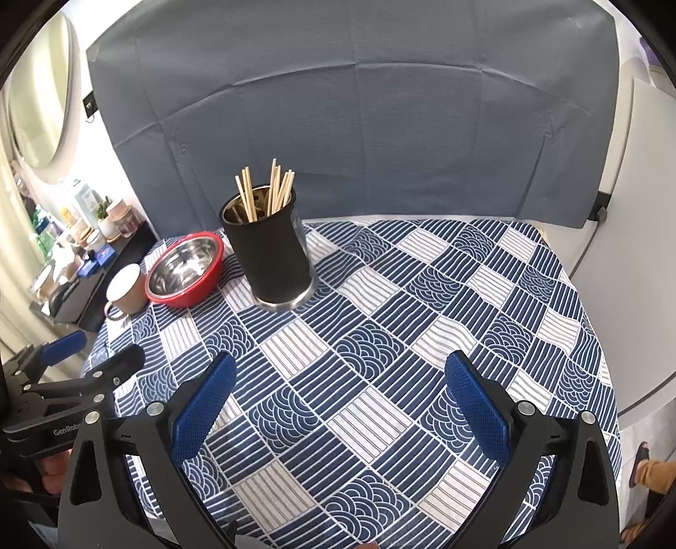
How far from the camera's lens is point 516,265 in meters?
0.409

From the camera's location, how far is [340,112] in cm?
37.0

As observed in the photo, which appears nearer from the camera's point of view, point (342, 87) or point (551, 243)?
point (342, 87)

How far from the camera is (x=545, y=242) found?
427 millimetres

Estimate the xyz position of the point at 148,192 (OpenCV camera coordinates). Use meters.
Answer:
(-0.474, -0.224, 0.501)

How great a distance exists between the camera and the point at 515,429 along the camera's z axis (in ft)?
0.188

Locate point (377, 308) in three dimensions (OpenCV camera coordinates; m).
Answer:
(0.061, 0.041, 0.385)

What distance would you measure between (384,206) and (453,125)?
21.9 centimetres

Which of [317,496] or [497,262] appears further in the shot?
[497,262]

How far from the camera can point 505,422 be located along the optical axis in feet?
0.199

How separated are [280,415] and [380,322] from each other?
0.190 meters

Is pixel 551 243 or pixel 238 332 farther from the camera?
pixel 551 243

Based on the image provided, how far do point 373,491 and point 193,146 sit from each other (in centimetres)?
63.7

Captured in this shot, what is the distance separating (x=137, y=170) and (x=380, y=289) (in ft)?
2.050

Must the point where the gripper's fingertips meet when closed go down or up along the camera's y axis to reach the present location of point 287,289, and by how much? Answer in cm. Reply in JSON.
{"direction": "up", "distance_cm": 2.4}

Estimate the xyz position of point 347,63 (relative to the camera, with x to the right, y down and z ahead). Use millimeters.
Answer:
(17, -342, 302)

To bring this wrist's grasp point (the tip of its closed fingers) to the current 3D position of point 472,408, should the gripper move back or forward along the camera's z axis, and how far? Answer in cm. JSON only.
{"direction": "back", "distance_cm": 4.5}

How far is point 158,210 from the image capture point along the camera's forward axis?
54.5 centimetres

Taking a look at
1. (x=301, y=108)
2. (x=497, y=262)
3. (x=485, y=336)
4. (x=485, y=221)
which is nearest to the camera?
(x=485, y=336)

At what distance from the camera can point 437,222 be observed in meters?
0.499

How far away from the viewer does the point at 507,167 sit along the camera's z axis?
0.398m

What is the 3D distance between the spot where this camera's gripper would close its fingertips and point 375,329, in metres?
0.242

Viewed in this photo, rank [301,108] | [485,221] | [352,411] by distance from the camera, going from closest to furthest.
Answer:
[352,411] < [301,108] < [485,221]

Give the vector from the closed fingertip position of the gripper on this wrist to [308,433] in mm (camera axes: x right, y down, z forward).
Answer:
(-35, 145, 143)

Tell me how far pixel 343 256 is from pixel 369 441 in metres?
0.315

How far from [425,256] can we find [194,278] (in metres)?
0.442

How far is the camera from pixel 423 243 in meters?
0.473
